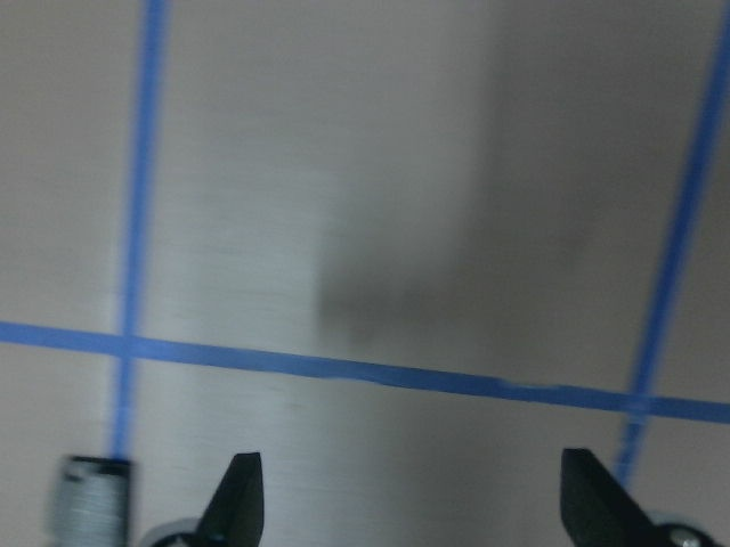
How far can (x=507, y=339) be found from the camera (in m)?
0.24

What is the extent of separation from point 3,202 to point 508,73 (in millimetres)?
228

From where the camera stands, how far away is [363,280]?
239 mm

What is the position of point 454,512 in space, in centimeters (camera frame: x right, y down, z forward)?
(4.2, 11.6, 25.8)

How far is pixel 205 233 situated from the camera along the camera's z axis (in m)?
0.24

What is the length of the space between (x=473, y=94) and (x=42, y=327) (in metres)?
0.22

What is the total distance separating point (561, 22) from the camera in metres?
0.22

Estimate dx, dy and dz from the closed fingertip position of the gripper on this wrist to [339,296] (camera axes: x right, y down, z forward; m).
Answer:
(-0.025, -0.048, 0.080)

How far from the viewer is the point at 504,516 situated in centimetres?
25.8

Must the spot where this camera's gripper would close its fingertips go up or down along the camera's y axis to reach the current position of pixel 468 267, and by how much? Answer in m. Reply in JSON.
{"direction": "up", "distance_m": 0.061}

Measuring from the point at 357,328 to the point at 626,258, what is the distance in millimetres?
124

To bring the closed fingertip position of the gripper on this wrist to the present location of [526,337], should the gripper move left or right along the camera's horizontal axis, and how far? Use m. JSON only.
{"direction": "right", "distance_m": 0.060}

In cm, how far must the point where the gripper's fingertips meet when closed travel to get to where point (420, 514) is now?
11.6

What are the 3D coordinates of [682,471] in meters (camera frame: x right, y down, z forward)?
(0.151, 0.094, 0.253)

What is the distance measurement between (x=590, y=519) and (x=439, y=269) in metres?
0.13

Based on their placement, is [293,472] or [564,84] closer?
[564,84]

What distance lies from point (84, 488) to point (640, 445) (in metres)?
0.27

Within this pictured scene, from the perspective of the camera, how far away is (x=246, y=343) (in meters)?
0.24

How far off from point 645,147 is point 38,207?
0.27 meters

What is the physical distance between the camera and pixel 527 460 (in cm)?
25.3

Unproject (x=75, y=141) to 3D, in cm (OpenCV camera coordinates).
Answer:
(-12.7, -5.8, 23.0)

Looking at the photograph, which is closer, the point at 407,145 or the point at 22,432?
the point at 407,145

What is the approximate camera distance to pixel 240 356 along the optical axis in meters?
0.25

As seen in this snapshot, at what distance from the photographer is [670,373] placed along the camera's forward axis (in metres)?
0.24

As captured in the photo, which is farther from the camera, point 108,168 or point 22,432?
point 22,432
